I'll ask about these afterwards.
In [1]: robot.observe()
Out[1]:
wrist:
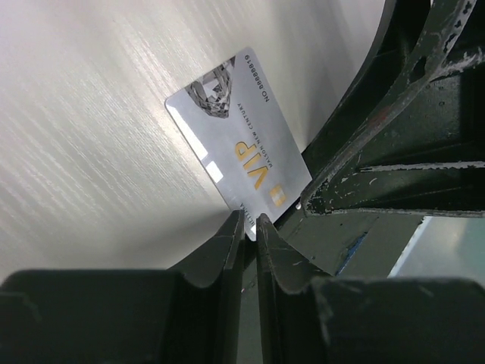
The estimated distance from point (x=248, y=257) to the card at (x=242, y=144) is 6.1 cm.
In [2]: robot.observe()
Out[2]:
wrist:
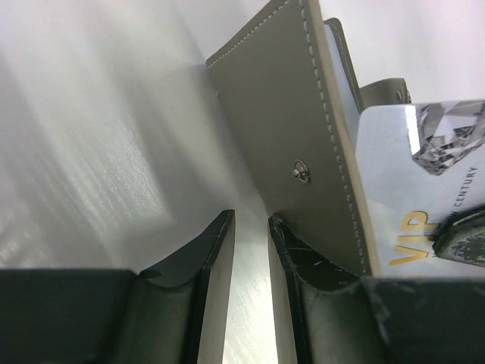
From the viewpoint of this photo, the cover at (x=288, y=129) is 10.0 cm away.
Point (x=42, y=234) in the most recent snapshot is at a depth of 11.1 cm.
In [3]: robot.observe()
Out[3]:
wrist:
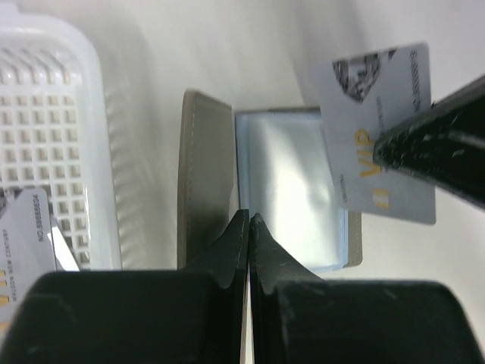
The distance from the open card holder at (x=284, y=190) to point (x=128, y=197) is 8.9 cm.
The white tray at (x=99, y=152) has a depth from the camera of 13.5 cm.
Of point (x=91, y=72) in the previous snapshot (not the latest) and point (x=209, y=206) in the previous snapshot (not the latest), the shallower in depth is point (x=91, y=72) in the previous snapshot (not the latest).
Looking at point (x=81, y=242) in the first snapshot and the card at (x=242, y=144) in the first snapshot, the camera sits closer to point (x=81, y=242) in the first snapshot.
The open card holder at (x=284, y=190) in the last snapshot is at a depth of 16.8 cm.
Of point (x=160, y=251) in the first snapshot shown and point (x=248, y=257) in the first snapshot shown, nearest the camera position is point (x=160, y=251) in the first snapshot shown.
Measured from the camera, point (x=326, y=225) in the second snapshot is 10.4 cm away.
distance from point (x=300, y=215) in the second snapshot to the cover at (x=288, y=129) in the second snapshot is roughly 3.9 cm
